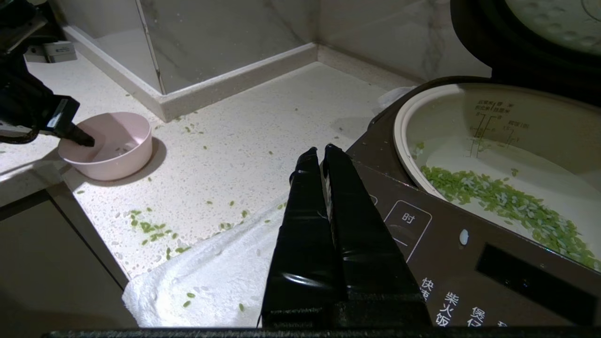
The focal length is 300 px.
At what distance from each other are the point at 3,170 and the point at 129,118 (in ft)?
0.58

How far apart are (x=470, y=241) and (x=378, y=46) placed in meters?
0.59

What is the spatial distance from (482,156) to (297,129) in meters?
0.29

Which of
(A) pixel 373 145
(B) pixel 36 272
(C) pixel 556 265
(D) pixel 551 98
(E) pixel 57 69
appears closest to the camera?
(C) pixel 556 265

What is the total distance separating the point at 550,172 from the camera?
0.34 m

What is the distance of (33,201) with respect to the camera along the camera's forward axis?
465mm

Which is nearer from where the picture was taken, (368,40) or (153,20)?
(153,20)

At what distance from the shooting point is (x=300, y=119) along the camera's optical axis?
0.56 m

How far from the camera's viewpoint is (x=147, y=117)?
54.0cm

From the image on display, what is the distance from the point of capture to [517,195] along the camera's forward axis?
33.8 cm

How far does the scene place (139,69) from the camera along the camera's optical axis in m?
0.53

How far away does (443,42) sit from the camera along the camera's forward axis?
556 millimetres

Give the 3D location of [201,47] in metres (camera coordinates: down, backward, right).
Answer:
(-0.220, -0.526, -0.180)

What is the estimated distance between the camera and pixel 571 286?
12.5 centimetres

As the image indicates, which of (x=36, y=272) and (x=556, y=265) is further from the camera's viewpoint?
(x=36, y=272)

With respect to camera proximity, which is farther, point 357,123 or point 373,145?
point 357,123

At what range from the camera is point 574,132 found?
309mm

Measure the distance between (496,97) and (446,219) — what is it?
247mm

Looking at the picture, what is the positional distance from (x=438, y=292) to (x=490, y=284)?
2.3 centimetres

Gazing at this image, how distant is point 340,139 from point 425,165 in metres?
0.20

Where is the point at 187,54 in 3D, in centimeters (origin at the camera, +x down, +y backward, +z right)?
(-20.3, -51.3, -20.0)

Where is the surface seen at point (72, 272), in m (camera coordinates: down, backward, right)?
(0.191, -0.579, -0.447)

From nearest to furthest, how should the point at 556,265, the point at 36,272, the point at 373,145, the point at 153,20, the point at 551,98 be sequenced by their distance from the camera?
the point at 556,265 → the point at 373,145 → the point at 551,98 → the point at 153,20 → the point at 36,272
